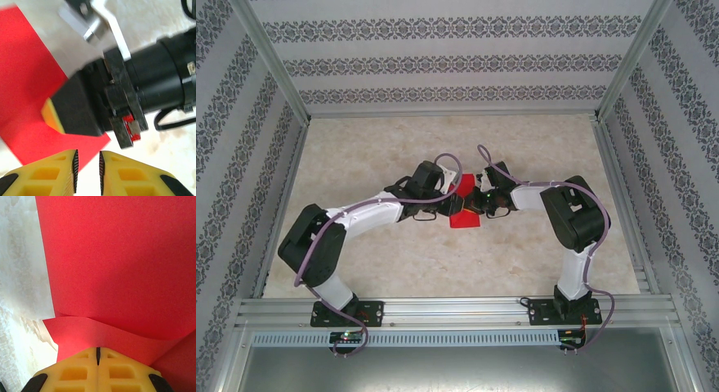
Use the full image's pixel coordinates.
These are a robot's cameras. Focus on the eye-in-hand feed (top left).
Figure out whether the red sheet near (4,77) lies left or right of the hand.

Left

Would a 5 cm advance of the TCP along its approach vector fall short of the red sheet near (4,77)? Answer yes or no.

Yes

